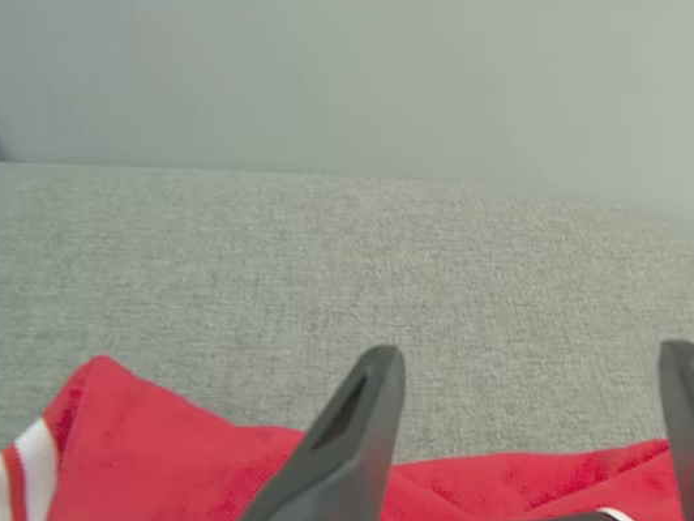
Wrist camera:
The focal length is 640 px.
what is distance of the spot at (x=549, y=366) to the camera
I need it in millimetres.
It's 240 mm away.

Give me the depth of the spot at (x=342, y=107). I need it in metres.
It's about 0.558 m away.

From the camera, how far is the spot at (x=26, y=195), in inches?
11.7 in.

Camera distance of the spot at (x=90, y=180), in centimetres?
Looks like 30.6 cm.

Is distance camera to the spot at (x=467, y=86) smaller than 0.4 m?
No

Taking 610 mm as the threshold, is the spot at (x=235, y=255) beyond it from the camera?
No

